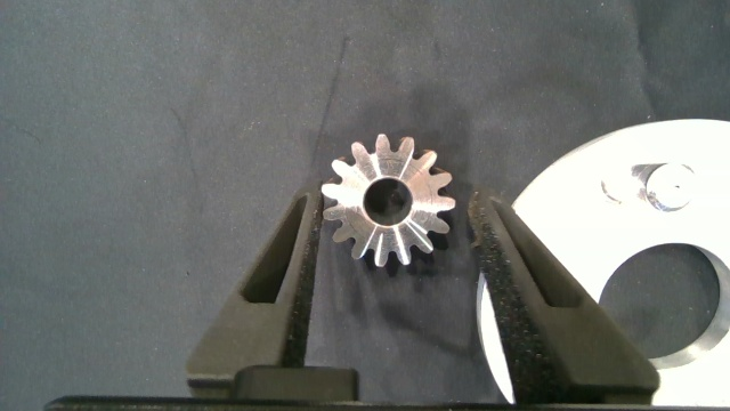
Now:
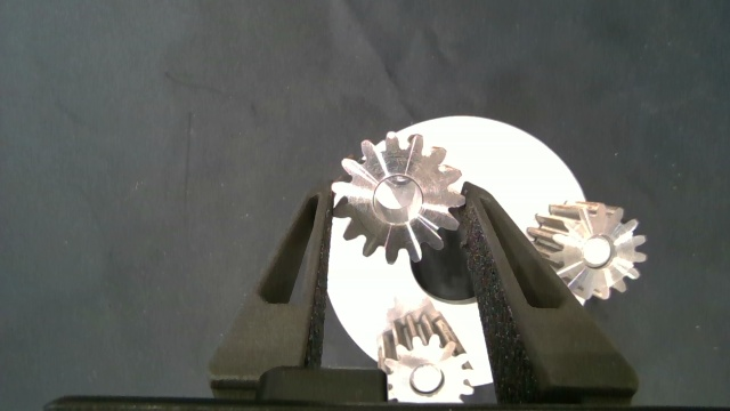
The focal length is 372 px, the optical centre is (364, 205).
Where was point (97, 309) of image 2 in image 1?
[171, 274]
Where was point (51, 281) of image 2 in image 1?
[119, 226]
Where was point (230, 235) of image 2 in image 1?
hidden
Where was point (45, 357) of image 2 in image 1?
[98, 317]
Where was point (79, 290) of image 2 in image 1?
[152, 245]
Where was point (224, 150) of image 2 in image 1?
[383, 100]
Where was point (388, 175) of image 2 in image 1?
moved
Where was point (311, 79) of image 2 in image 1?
[529, 24]
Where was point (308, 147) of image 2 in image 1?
[499, 121]
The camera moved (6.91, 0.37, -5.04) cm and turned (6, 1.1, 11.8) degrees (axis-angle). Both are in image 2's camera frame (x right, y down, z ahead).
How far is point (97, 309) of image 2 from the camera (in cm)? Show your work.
In image 1: (171, 274)
Lens distortion: small
With the camera's turn undone = (171, 274) rotated by (-6, -1.1, -11.8) degrees = (179, 357)
Disparity in x = 179 - 97 = 82 px
Pixels from centre = 179 - 364 = -185 px
Depth = (focal length * move right - pixels from centre * move ahead) / disparity = (372 * 6.91 - (-185) * (-5.04)) / 82 = (2570.52 - 932.4) / 82 = 1638.12 / 82 = 20.0 cm
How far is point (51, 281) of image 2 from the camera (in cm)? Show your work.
In image 1: (119, 226)
Lens distortion: small
With the camera's turn undone = (119, 226) rotated by (-6, -1.1, -11.8) degrees = (118, 318)
Disparity in x = 118 - 51 = 67 px
Pixels from centre = 118 - 364 = -246 px
Depth = (focal length * move right - pixels from centre * move ahead) / disparity = (372 * 6.91 - (-246) * (-5.04)) / 67 = (2570.52 - 1239.84) / 67 = 1330.68 / 67 = 19.9 cm
